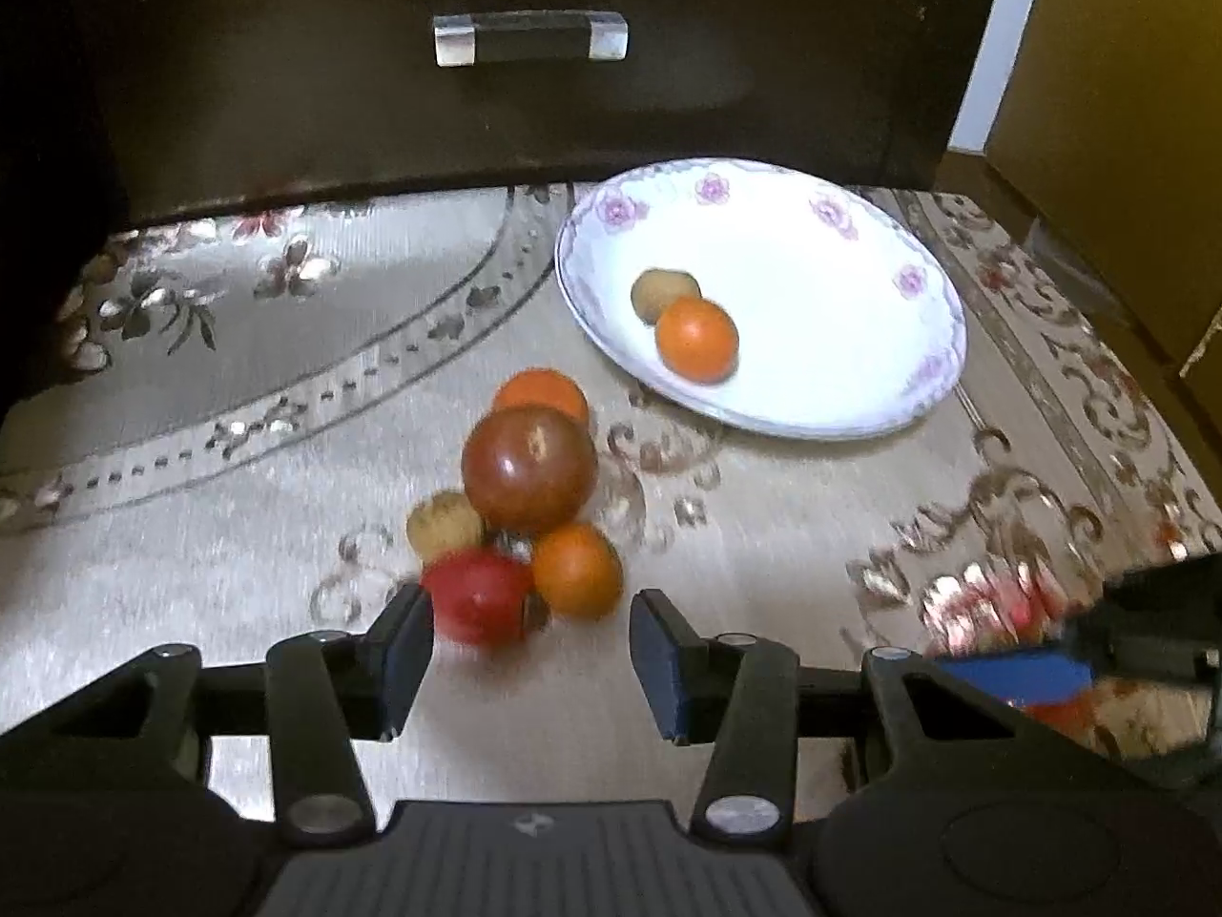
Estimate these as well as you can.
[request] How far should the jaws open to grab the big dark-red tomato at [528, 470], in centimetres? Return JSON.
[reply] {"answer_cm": 4.0}
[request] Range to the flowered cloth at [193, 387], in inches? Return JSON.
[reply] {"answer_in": 10.8}
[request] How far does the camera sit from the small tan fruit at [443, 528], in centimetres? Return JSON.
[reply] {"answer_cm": 21.5}
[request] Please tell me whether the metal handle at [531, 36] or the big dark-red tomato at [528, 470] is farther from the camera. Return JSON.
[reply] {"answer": "metal handle"}
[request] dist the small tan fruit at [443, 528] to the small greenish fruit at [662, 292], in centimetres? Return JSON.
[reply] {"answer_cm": 13.2}
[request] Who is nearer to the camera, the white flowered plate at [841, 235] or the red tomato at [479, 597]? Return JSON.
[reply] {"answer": "red tomato"}
